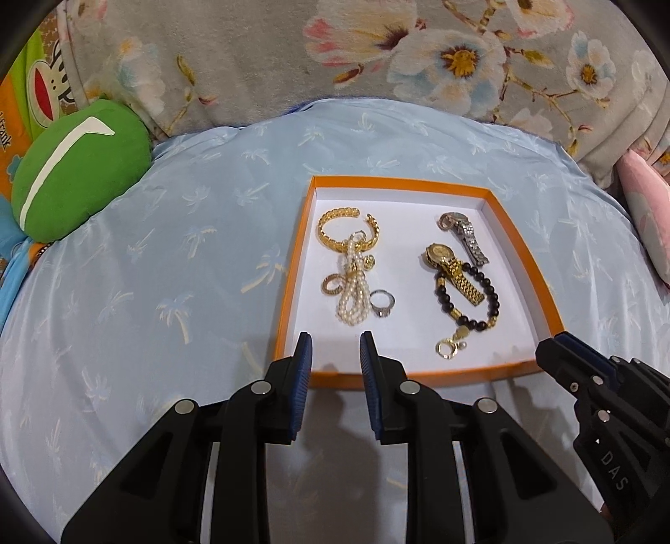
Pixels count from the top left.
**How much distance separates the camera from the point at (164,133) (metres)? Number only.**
0.392

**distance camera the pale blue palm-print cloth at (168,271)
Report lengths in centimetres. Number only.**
21.3

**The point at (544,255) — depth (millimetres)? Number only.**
223

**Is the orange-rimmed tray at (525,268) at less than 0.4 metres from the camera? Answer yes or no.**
yes

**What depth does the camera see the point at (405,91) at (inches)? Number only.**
14.2

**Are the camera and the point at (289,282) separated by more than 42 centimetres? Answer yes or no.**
no

